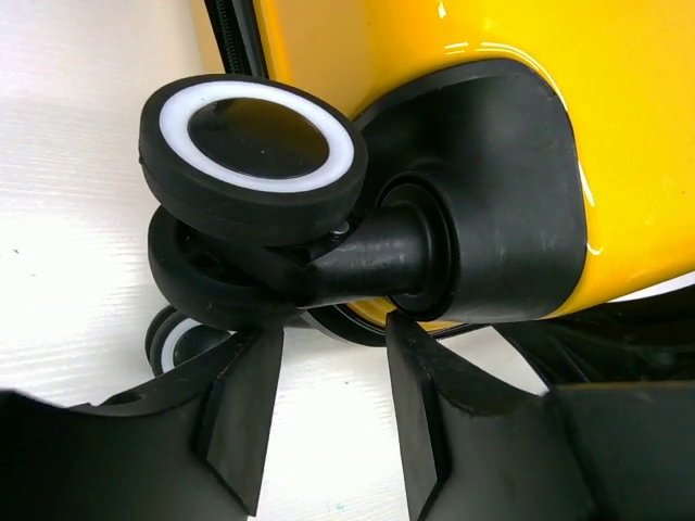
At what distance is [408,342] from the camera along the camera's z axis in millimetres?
104

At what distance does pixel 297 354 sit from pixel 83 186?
17.1cm

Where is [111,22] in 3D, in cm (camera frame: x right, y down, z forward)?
(-15.2, -15.4, 27.0)

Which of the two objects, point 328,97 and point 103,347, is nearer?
point 328,97

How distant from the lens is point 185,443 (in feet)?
0.198

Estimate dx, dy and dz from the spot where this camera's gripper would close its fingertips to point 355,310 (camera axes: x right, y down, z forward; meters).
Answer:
(0.009, 0.003, 0.024)

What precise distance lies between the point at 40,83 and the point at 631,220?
12.10 inches

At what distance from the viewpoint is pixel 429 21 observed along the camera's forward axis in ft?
0.380

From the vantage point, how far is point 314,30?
0.149 metres

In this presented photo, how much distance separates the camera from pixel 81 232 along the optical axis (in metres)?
0.246

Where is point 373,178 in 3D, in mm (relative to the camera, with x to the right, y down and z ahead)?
(8, -27, 138)

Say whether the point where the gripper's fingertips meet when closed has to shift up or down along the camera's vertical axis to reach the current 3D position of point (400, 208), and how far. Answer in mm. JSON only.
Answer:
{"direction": "up", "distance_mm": 32}

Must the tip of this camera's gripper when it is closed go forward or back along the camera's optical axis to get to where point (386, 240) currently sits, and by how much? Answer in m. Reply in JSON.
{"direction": "back", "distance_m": 0.035}

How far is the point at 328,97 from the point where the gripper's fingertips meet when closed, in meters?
0.075

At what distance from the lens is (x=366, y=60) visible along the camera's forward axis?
0.130m

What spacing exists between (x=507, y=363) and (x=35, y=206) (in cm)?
38.7

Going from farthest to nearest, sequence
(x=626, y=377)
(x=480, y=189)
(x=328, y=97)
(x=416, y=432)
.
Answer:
(x=626, y=377)
(x=328, y=97)
(x=480, y=189)
(x=416, y=432)

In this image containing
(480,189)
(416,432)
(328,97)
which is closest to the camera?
(416,432)

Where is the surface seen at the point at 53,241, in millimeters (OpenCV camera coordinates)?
(-168, -12, 238)

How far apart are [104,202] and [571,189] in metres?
0.250

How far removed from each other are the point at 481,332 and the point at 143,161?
1.151 ft

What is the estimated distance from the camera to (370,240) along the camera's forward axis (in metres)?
0.113

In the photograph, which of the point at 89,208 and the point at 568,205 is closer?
the point at 568,205

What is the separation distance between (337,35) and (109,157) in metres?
0.187

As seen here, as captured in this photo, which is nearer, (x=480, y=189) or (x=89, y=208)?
(x=480, y=189)

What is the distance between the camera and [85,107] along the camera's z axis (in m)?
0.255

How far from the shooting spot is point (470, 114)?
118mm
